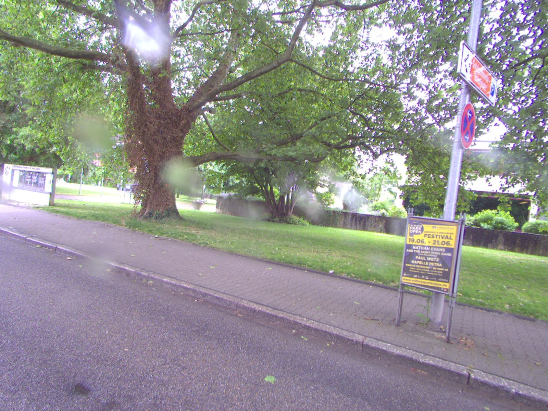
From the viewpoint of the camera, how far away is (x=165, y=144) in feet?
43.5

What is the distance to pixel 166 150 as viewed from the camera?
522 inches

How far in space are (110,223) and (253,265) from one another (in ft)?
21.7

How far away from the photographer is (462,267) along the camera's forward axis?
14.1ft

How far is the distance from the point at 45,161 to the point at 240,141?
78.0 ft

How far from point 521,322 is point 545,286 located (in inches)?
177

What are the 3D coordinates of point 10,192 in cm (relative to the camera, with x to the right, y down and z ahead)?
(-1413, -67, 1782)

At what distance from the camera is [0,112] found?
3171 cm

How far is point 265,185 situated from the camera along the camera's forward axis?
87.6 ft

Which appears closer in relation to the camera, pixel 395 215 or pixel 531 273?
pixel 531 273

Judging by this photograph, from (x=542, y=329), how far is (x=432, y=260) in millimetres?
2619

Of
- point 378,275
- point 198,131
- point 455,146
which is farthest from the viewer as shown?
point 198,131

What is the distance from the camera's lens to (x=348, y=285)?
6972mm

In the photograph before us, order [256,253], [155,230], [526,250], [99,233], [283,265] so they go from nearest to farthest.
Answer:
1. [283,265]
2. [256,253]
3. [99,233]
4. [155,230]
5. [526,250]

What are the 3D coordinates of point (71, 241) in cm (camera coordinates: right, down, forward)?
(-524, 89, 856)

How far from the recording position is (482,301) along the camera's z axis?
6412 millimetres

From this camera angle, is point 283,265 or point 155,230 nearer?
point 283,265

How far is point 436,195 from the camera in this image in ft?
59.0

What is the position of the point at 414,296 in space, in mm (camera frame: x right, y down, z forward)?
(2736, 1707, 6615)

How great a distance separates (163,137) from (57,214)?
210 inches

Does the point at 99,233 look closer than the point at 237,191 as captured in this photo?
Yes

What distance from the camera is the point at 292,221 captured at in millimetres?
25304

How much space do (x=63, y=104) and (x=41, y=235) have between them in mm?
10871
